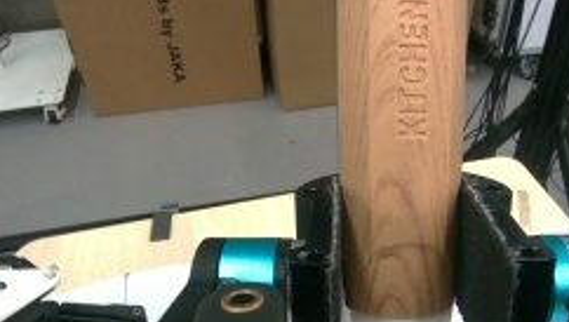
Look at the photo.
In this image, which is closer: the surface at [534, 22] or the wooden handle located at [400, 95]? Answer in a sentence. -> Of the wooden handle located at [400, 95] and the surface at [534, 22], the one nearer the lens is the wooden handle located at [400, 95].
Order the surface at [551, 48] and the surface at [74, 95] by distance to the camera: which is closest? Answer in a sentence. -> Of the surface at [551, 48] and the surface at [74, 95], the shallower in depth is the surface at [551, 48].
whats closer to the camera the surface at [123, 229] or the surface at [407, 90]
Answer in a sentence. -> From the camera's viewpoint, the closer of the surface at [123, 229] and the surface at [407, 90] is the surface at [407, 90].
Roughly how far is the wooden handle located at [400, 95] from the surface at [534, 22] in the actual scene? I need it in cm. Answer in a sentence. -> The 3D distance between the wooden handle located at [400, 95] and the surface at [534, 22] comes to 215.7 cm.
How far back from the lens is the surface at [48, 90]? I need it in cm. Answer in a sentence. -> From where the picture was taken, the surface at [48, 90] is about 198.0 cm away.
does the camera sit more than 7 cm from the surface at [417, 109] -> yes
